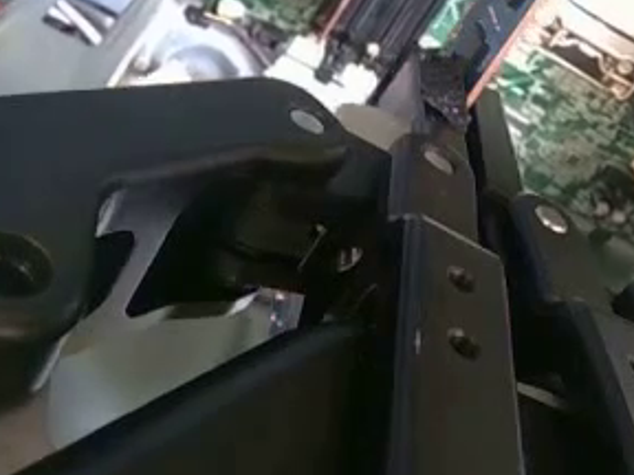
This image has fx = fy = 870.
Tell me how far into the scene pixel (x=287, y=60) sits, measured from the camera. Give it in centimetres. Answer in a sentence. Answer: That's 31.0 centimetres.
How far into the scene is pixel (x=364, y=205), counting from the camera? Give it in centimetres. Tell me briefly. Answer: Looks like 11.5 centimetres.
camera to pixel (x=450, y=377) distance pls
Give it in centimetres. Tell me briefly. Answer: Around 7.9 centimetres.
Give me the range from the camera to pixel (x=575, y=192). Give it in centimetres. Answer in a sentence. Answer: That's 33.0 centimetres.
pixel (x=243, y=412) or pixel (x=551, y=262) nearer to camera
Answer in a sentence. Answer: Pixel (x=243, y=412) sits closer.
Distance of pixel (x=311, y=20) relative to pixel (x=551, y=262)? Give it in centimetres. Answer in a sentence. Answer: I get 20.4 centimetres.
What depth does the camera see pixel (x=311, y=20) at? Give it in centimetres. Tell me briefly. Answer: Roughly 29.8 centimetres.
